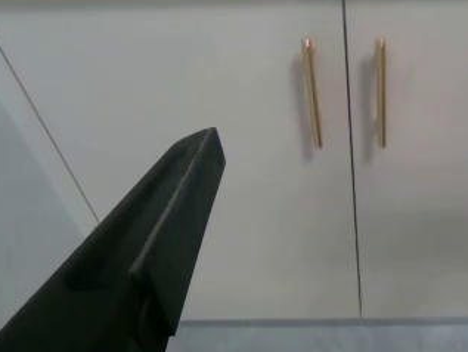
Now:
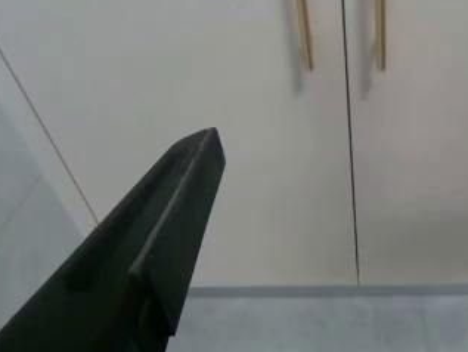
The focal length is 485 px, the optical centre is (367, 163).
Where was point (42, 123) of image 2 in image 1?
[75, 184]
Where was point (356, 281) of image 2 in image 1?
[358, 314]
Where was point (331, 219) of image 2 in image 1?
[336, 263]
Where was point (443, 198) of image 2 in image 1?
[438, 246]
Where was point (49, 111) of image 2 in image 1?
[82, 175]
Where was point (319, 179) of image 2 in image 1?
[325, 230]
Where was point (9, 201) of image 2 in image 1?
[46, 255]
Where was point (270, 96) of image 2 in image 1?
[282, 163]
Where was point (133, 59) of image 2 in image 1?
[160, 134]
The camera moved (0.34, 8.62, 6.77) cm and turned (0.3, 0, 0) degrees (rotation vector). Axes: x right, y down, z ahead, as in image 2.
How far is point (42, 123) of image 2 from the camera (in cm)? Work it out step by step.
Match in image 1: (75, 184)
Lens distortion: small
Corrected for the turn = (75, 184) rotated by (-0.3, 0, 0) degrees = (75, 187)
Parallax in y = 187 - 123 = 64 px
Pixels from centre = 187 - 163 = 24 px
Depth = (focal length * move down - pixels from centre * move ahead) / parallax = (485 * 8.62 - 24 * 6.77) / 64 = (4180.7 - 162.48) / 64 = 4018.22 / 64 = 62.8 cm
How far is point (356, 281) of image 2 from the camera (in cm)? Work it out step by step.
Match in image 1: (358, 314)
Lens distortion: small
Corrected for the turn = (358, 314) rotated by (-0.3, 0, 0) degrees = (358, 317)
Parallax in y = 317 - 281 = 36 px
Pixels from centre = 317 - 163 = 154 px
Depth = (focal length * move down - pixels from centre * move ahead) / parallax = (485 * 8.62 - 154 * 6.77) / 36 = (4180.7 - 1042.58) / 36 = 3138.12 / 36 = 87.2 cm
